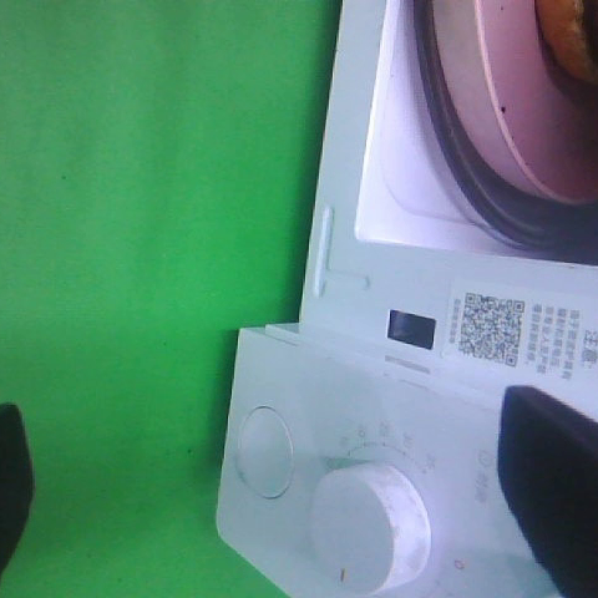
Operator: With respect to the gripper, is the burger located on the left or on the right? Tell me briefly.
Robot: Should be right.
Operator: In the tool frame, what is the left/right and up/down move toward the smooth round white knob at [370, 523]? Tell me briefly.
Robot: Shift 0.034 meters right and 0.061 meters down.
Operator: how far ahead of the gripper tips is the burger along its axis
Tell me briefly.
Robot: Roughly 0.207 meters.
